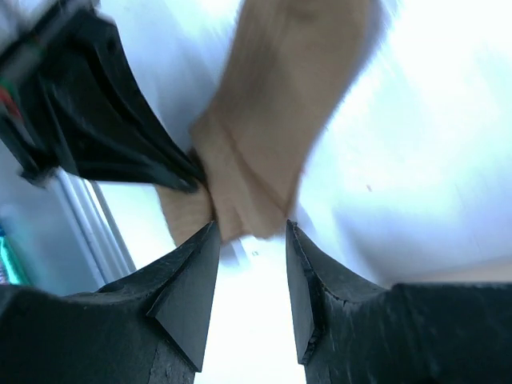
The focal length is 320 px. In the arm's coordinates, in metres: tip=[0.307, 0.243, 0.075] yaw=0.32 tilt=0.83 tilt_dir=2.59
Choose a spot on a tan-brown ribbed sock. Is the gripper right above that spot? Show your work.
Tan-brown ribbed sock: at (298, 50)
Going straight down, the gripper lands at: (312, 197)
Gap right in the picture ≈ -0.010 m
Gap up in the picture ≈ 0.087 m
Picture right, in the arm's axes = (cos(yaw), sin(yaw)) = (cos(0.32), sin(0.32)) = (0.949, 0.315)
Picture up, in the arm's axes = (-sin(yaw), cos(yaw)) = (-0.315, 0.949)
Move = gap right × picture right + gap up × picture up = -0.010 × (0.949, 0.315) + 0.087 × (-0.315, 0.949) = (-0.037, 0.079) m
Goal = tip + move = (0.307, 0.243) + (-0.037, 0.079) = (0.270, 0.322) m
Length of the move = √((-0.037)² + 0.079²) = 0.087 m
Lined up (within 0.02 m)? 0.087 ≥ 0.02, so no
